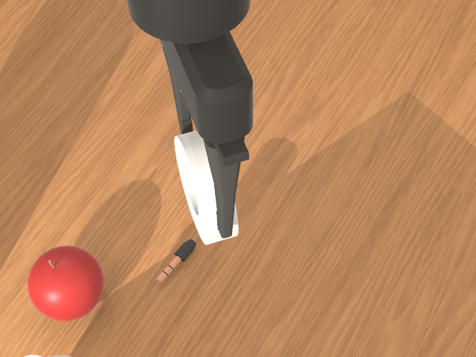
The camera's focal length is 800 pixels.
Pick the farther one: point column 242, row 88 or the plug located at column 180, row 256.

the plug located at column 180, row 256

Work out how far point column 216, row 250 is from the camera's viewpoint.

757 mm

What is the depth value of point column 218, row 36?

355 mm

